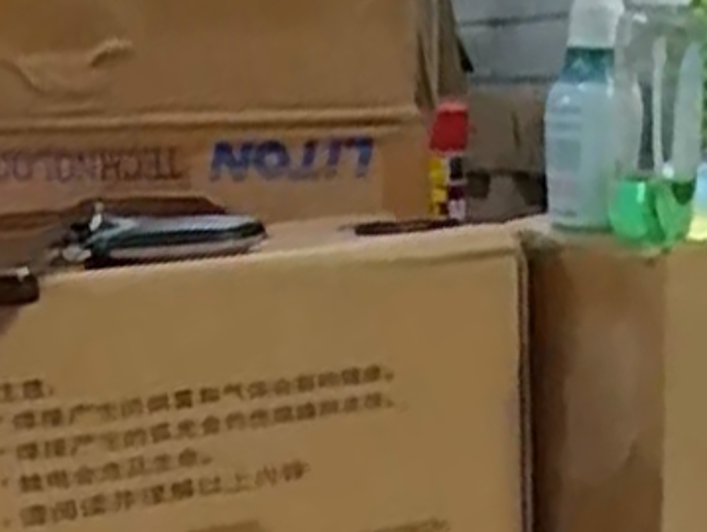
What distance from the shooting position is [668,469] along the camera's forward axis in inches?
22.02

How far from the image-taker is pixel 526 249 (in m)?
0.603

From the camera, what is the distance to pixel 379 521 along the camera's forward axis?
0.581 m

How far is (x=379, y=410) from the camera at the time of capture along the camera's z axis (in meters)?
0.578

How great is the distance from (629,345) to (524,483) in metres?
0.081

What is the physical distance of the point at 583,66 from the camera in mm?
627

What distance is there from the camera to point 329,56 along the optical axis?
86.6cm

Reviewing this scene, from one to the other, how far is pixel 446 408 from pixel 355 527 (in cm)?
6.1

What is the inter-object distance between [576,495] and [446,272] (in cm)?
10.8

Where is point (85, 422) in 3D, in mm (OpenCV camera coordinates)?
(-99, 58, 528)

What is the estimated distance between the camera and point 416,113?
2.599 ft

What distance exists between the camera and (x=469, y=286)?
1.927 ft

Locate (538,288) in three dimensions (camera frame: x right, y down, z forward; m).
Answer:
(0.078, 0.010, 0.604)

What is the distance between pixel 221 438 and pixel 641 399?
165mm

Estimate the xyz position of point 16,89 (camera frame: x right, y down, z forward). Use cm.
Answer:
(-18.7, -9.7, 80.8)

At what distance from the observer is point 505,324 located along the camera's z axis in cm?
59.3
